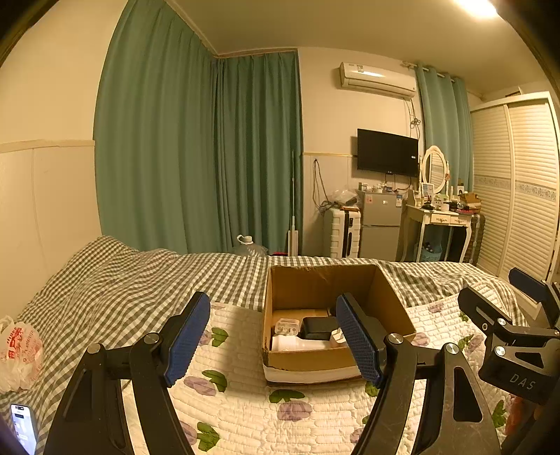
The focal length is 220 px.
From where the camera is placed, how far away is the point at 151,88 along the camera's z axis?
947 mm

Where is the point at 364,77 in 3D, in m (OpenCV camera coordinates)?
(0.955, -1.661, 1.574)

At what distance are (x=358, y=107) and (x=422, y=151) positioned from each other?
2.887ft

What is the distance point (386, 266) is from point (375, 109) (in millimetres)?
2068

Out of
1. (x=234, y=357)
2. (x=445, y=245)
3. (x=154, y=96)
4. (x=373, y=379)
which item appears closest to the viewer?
(x=373, y=379)

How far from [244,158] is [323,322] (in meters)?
2.124

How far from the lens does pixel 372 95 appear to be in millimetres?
1753

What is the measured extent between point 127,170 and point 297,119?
1.719m

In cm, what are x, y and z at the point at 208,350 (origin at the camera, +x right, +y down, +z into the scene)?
(-10.7, 18.7, 32.2)

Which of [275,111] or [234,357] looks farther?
[275,111]

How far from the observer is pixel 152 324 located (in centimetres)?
32.6

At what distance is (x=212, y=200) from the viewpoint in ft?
7.063

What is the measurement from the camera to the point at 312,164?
2090 millimetres

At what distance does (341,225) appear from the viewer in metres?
1.785

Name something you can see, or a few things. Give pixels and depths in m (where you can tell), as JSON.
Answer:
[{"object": "white plastic bag", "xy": [19, 353]}, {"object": "small clear packet", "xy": [287, 326]}, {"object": "phone", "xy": [22, 428]}, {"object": "water jug", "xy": [246, 245]}, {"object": "black case", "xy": [316, 327], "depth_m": 0.339}, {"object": "open cardboard box", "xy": [392, 297], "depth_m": 0.320}]

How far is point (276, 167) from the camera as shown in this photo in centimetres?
218.8

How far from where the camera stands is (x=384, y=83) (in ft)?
5.120

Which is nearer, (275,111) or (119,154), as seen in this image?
(119,154)
